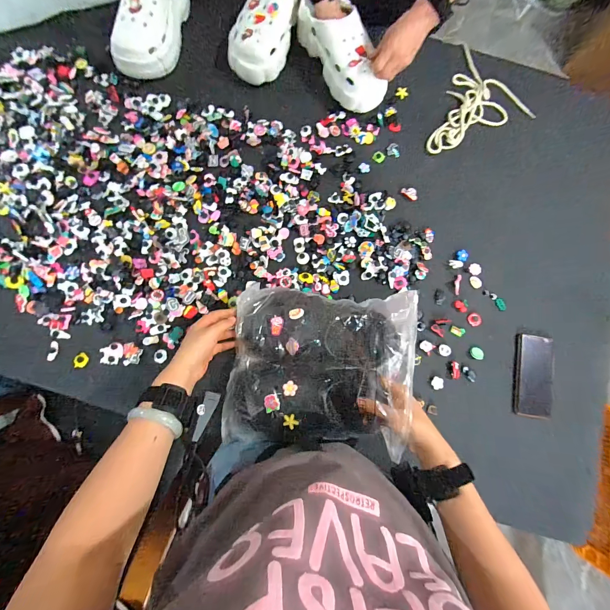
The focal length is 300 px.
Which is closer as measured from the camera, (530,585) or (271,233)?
(530,585)

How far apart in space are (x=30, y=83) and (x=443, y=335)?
3.258ft

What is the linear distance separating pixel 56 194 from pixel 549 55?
244.2cm

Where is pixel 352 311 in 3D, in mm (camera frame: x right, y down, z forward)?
(80, 9, 495)

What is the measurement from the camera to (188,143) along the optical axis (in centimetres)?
60.6

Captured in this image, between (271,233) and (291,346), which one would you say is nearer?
(291,346)

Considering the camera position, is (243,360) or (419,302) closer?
(243,360)

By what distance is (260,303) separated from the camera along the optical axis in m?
0.529

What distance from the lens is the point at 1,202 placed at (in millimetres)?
579

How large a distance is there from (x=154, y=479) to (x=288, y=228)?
0.460m

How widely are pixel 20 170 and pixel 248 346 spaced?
0.563 m

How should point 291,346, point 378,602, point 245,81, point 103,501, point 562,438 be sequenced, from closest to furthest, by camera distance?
point 378,602 → point 103,501 → point 291,346 → point 562,438 → point 245,81

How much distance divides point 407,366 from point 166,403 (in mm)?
342

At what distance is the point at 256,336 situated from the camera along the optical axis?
50.9 cm

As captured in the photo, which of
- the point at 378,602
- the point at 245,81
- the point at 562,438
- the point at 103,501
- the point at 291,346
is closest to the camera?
the point at 378,602

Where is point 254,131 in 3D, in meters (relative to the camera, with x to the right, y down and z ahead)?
(-0.108, -0.372, 0.626)

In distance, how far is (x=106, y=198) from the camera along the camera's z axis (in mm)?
593

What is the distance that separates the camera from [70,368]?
56.6cm

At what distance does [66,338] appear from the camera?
0.568 metres

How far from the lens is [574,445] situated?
1.791ft

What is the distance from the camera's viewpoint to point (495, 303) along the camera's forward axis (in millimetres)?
608

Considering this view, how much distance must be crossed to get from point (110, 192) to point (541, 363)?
0.926 m

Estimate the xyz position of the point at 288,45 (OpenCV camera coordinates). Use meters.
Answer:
(-0.034, -0.562, 0.626)
